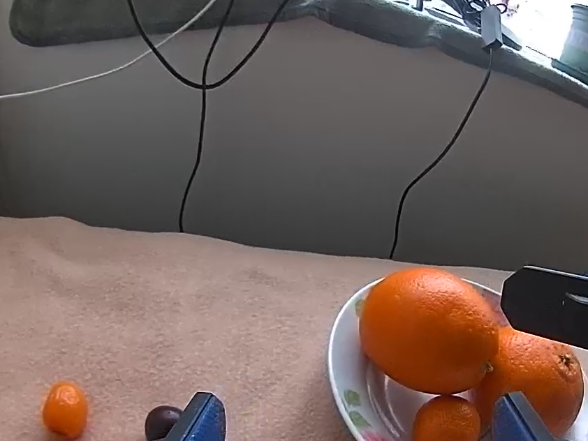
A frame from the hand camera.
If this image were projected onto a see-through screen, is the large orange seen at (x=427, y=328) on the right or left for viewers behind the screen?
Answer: left
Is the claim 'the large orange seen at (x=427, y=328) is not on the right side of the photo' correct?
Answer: no
